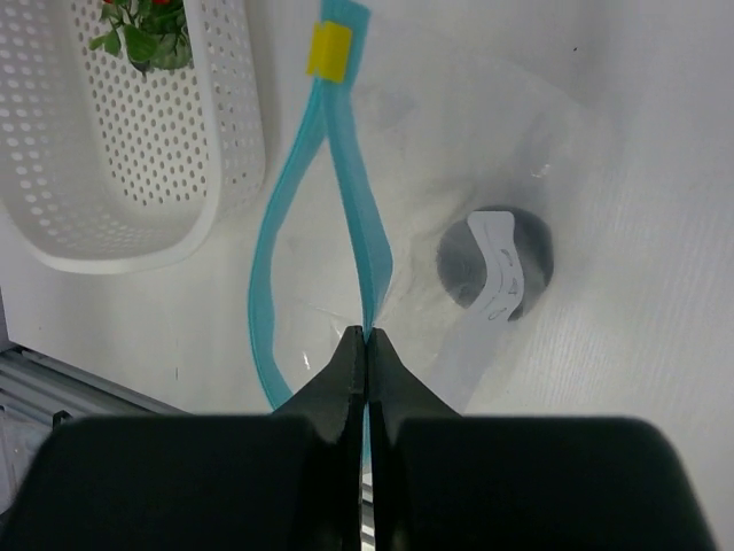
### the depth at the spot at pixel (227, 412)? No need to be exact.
about 442 millimetres

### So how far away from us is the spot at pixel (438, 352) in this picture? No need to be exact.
about 332 millimetres

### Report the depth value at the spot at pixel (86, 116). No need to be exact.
about 411 millimetres

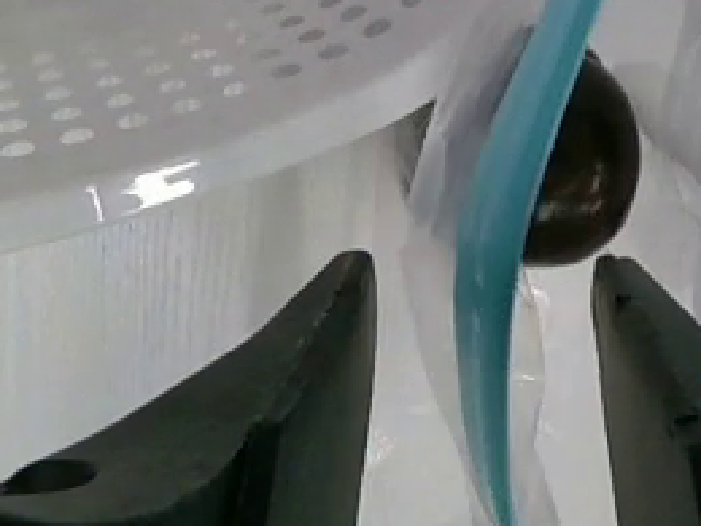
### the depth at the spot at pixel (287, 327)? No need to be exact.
about 115 millimetres

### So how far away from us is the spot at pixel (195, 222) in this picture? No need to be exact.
about 312 millimetres

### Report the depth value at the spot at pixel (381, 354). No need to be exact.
about 349 millimetres

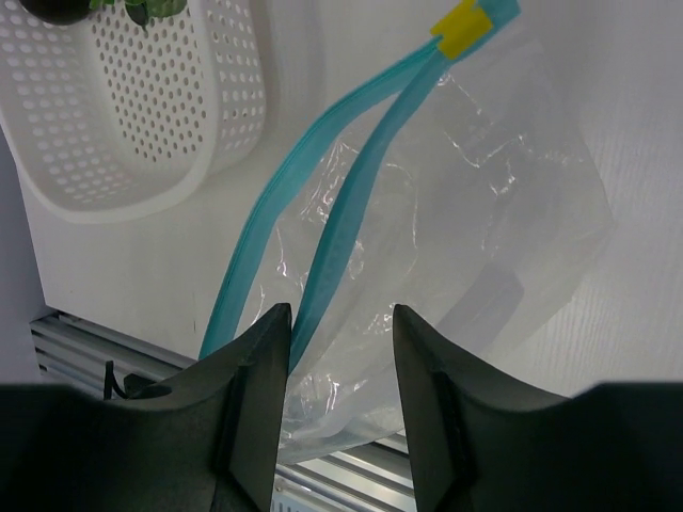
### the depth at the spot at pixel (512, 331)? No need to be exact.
about 289 millimetres

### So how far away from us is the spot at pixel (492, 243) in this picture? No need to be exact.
about 276 millimetres

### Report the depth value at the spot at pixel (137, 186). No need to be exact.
about 394 millimetres

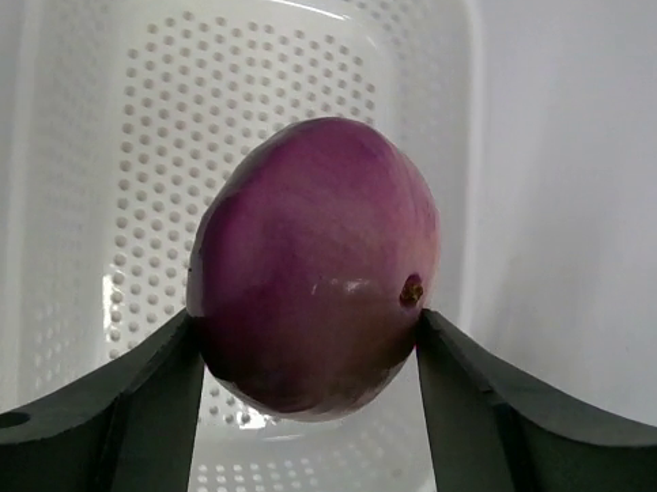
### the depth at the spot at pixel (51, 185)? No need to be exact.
about 272 millimetres

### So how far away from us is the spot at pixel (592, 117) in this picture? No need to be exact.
about 436 millimetres

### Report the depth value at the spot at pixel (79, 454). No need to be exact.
about 62 millimetres

